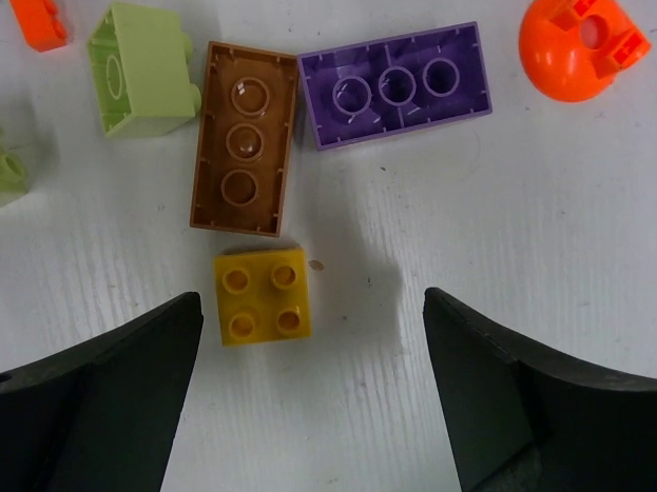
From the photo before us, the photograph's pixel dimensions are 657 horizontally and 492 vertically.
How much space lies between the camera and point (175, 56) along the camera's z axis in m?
0.124

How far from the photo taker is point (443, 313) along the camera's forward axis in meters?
0.124

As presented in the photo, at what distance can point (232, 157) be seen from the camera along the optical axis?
147 mm

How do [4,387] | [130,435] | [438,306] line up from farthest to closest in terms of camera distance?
1. [438,306]
2. [130,435]
3. [4,387]

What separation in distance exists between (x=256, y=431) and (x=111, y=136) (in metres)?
0.124

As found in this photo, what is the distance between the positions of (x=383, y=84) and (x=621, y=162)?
0.116 m

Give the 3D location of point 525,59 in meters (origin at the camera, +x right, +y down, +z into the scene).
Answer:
(0.080, -0.075, 0.167)

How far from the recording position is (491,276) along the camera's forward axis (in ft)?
0.579

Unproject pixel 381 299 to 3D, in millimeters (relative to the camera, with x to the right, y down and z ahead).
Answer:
(22, 22, 171)

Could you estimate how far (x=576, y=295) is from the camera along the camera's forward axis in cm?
18.3

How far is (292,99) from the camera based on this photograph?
144 mm

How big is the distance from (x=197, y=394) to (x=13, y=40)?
0.144 m

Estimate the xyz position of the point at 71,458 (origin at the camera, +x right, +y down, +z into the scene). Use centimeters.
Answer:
(-4.6, 3.8, 7.3)

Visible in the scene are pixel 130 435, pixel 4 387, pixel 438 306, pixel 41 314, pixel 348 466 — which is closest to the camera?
pixel 4 387

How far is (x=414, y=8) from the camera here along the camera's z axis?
160mm

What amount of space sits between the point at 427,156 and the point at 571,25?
0.231 feet

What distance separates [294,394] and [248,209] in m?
0.078

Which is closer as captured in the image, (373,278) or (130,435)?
(130,435)

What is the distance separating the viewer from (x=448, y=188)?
17.0 centimetres

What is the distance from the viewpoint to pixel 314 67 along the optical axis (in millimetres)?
138

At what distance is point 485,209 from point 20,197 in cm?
17.7

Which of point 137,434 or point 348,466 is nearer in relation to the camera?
point 137,434

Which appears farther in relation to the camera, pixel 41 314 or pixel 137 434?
pixel 41 314
